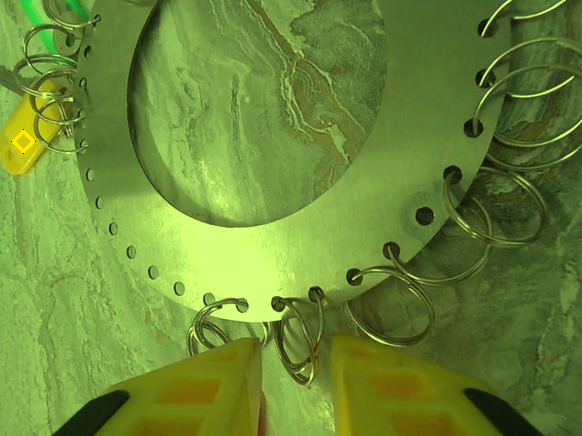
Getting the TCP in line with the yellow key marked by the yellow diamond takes 112mm to the left and 39mm up.
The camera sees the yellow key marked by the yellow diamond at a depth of 145mm.
